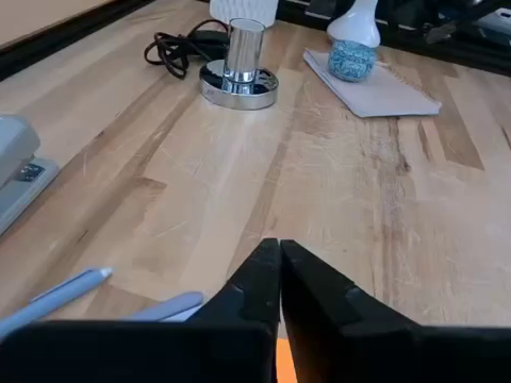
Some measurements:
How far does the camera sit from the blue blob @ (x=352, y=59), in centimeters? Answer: The camera is 46.1 centimeters from the blue blob @ (x=352, y=59).
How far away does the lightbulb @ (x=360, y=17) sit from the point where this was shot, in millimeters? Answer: 476 millimeters, roughly.
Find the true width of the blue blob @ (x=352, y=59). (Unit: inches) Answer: Just about 2.5 inches.
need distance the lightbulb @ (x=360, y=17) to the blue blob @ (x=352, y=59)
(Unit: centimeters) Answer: 6.8 centimeters
